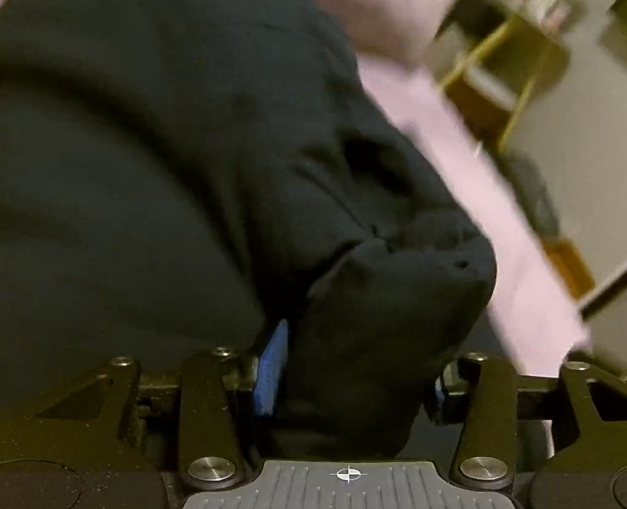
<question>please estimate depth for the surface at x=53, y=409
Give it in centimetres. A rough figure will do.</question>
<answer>roughly 8 cm</answer>
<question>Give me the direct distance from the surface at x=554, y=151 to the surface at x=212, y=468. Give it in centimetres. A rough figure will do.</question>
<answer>roughly 217 cm</answer>
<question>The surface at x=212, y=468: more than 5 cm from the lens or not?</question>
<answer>yes</answer>
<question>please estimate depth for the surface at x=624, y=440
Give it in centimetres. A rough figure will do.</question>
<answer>roughly 6 cm</answer>
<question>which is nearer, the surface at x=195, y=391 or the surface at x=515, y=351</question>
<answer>the surface at x=195, y=391</answer>
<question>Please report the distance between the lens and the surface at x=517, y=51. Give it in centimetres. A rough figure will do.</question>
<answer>roughly 200 cm</answer>
